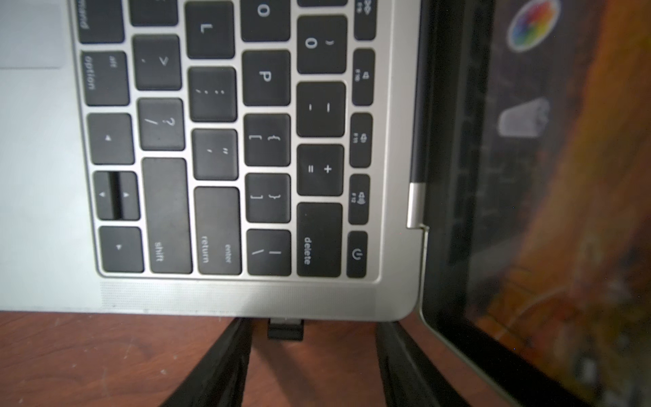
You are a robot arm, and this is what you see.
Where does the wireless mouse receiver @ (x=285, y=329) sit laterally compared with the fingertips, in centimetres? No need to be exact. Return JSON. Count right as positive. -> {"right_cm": -1}
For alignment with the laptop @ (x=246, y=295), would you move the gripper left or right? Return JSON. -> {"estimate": "left"}
